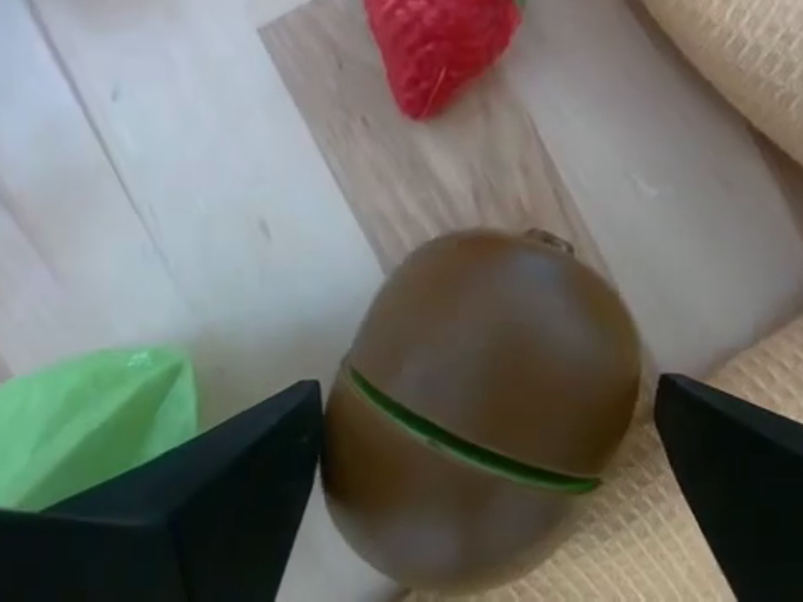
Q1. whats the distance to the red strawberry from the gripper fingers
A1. 3 in.

